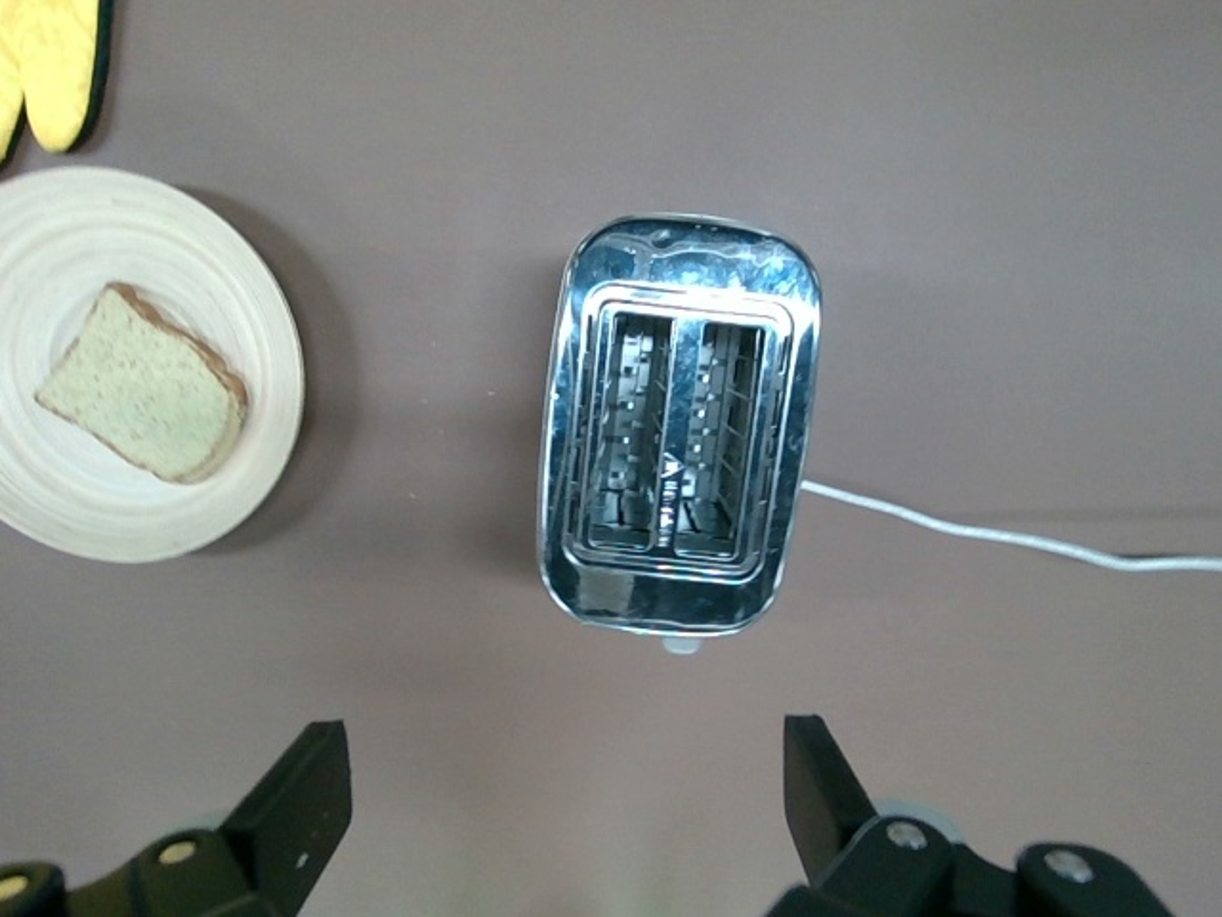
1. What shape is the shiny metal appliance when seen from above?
It is a rectangle with rounded corners.
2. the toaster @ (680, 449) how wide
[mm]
152 mm.
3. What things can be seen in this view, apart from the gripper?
There is a toaster with a white cord, a slice of bread, a white plate and part of something yellow with dark edging that looks like an oven mitt.
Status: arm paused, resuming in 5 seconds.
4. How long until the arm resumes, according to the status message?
5 seconds
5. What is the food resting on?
On a white plate
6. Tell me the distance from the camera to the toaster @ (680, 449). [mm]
432 mm.
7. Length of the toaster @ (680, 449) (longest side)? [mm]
246 mm.
